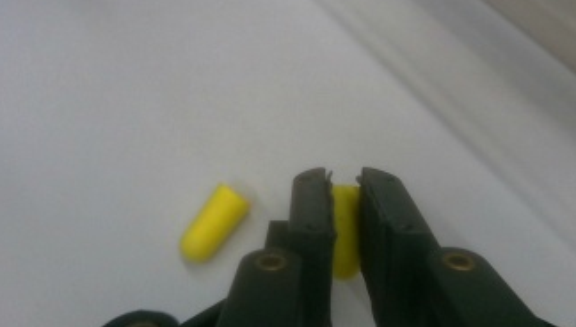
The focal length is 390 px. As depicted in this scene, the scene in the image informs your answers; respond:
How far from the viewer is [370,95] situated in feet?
0.485

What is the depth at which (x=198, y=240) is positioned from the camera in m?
0.117

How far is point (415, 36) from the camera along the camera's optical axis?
0.159m

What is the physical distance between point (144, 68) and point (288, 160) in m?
0.070

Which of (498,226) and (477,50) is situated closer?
(498,226)

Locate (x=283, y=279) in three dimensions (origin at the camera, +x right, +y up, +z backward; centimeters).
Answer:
(-0.1, -1.9, -6.4)

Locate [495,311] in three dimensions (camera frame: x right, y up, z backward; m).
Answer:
(0.030, -0.022, -0.054)

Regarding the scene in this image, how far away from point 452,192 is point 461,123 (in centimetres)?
2.9

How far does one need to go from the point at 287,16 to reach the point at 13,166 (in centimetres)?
11.7

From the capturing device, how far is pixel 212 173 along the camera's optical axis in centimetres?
13.6

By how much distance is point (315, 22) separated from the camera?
0.537 feet

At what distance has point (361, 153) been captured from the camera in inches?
5.42

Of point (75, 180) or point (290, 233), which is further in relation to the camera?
point (75, 180)

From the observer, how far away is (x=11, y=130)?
0.145m

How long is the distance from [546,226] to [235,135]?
112mm

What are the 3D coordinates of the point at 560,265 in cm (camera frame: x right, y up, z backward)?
(8.9, -3.3, -11.9)

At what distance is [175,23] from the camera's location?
0.165m

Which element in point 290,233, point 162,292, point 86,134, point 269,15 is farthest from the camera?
point 269,15

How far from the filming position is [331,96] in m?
0.148

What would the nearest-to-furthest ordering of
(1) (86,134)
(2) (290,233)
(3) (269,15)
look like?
(2) (290,233), (1) (86,134), (3) (269,15)

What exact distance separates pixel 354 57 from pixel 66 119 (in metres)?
0.112

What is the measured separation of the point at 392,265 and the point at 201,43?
124 mm

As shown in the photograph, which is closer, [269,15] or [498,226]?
[498,226]
